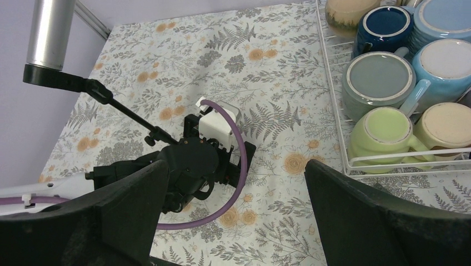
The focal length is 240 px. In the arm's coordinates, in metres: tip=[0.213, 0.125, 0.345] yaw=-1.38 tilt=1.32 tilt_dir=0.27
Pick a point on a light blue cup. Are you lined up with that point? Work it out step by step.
Light blue cup: at (442, 60)
Going straight down, the gripper lands at: (296, 218)
Error right in the picture: about 0.244 m
Error up in the picture: about 0.197 m
Picture right, in the arm's axes = (cos(yaw), sin(yaw)) = (cos(-1.38), sin(-1.38)) = (0.190, -0.982)
Picture up, in the arm's axes = (-sin(yaw), cos(yaw)) = (0.982, 0.190)
Move = error right * picture right + error up * picture up = 0.244 * (0.190, -0.982) + 0.197 * (0.982, 0.190) = (0.240, -0.202) m
Goal = tip + move = (0.213, 0.125) + (0.240, -0.202) = (0.453, -0.077) m
Length of the move = sqrt(0.240^2 + (-0.202)^2) = 0.314 m
Lined up (within 0.02 m)? 0.314 >= 0.02, so no
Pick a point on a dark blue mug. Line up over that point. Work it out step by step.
Dark blue mug: at (386, 23)
Going straight down, the gripper lands at: (296, 218)
Error right in the picture: about 0.196 m
Error up in the picture: about 0.295 m
Picture right, in the arm's axes = (cos(yaw), sin(yaw)) = (cos(-1.38), sin(-1.38)) = (0.190, -0.982)
Picture up, in the arm's axes = (-sin(yaw), cos(yaw)) = (0.982, 0.190)
Move = error right * picture right + error up * picture up = 0.196 * (0.190, -0.982) + 0.295 * (0.982, 0.190) = (0.327, -0.136) m
Goal = tip + move = (0.213, 0.125) + (0.327, -0.136) = (0.540, -0.011) m
Length of the move = sqrt(0.327^2 + (-0.136)^2) = 0.354 m
Lined up before moving (within 0.02 m)? 0.354 >= 0.02, so no
